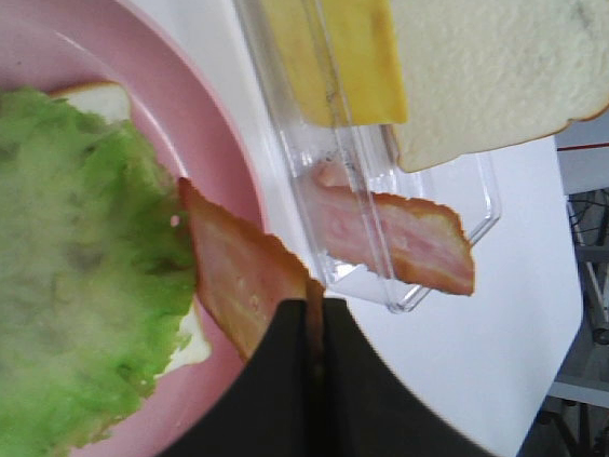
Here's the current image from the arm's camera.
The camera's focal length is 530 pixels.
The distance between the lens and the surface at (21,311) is 6.2 inches.
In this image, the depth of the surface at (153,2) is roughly 8.7 inches.
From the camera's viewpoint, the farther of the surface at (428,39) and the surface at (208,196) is the surface at (428,39).
